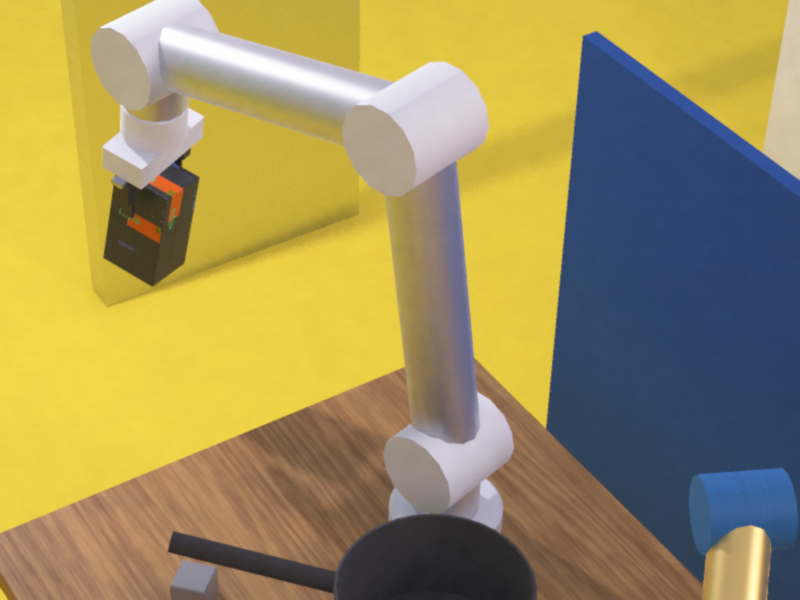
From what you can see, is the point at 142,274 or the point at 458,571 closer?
the point at 458,571

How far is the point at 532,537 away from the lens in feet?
6.67

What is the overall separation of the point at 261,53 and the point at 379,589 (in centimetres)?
56.8

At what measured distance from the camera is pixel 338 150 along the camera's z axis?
3.73 m

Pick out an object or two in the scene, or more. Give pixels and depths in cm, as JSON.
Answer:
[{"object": "cube", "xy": [194, 582], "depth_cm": 192.2}]

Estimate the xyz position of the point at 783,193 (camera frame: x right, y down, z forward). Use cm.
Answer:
(39.3, -10.9, 190.1)

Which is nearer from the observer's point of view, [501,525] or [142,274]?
[501,525]

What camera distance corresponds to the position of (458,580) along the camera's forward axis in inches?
76.71

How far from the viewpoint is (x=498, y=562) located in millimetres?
1899

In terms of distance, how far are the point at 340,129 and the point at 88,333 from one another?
6.154 ft

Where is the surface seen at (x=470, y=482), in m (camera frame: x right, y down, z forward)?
(0.074, 0.191, 1.936)

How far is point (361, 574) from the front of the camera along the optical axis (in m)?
1.90

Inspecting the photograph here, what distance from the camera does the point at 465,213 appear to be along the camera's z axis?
3.88m

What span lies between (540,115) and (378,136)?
2489 mm

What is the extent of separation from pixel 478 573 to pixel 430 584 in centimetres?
6.0

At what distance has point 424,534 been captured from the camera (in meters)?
1.91

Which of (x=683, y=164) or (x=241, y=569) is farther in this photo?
(x=683, y=164)

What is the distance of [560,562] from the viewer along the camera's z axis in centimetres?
200.5
